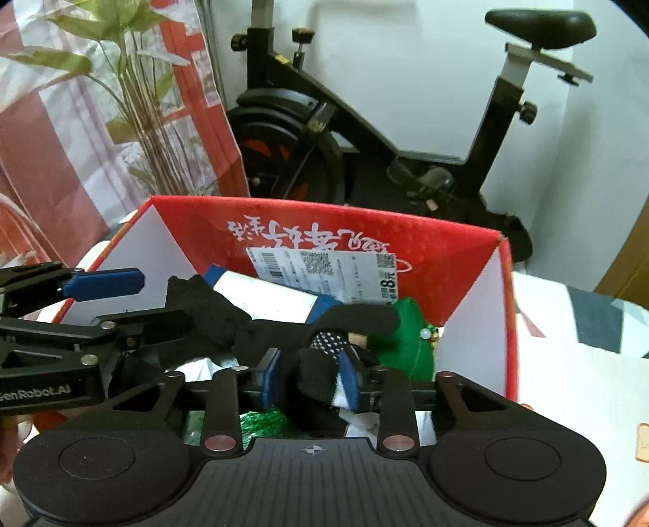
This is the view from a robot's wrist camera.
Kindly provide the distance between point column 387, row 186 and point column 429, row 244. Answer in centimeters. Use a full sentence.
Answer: The distance from point column 387, row 186 to point column 429, row 244 is 62.8 centimeters.
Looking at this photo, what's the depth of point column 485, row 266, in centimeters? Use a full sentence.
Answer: Point column 485, row 266 lies at roughly 18.4 centimeters from the camera.
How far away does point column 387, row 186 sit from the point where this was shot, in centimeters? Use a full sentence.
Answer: Seen from the camera, point column 387, row 186 lies at a depth of 76.2 centimeters.
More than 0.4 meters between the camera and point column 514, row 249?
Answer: Yes.
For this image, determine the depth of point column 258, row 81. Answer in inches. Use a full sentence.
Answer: The camera sees point column 258, row 81 at a depth of 25.4 inches.
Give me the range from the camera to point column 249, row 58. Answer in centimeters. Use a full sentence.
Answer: The z-distance from the camera to point column 249, row 58 is 59.2 centimeters.
